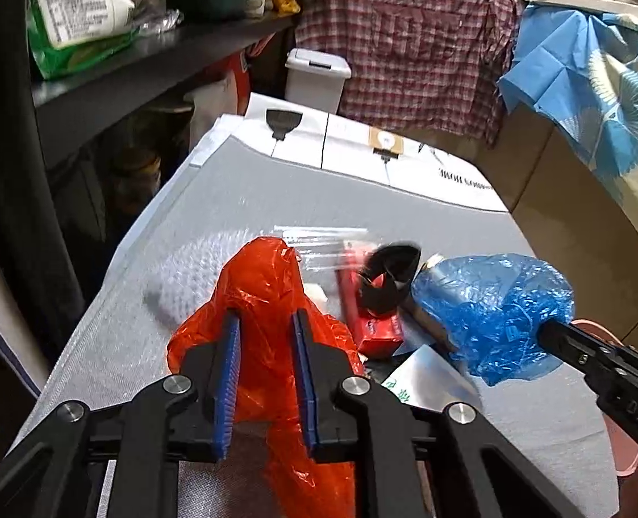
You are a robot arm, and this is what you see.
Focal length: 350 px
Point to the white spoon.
I don't see the white spoon anywhere in the frame.
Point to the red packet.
column 373, row 327
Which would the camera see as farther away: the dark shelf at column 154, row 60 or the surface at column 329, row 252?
The surface at column 329, row 252 lies farther out.
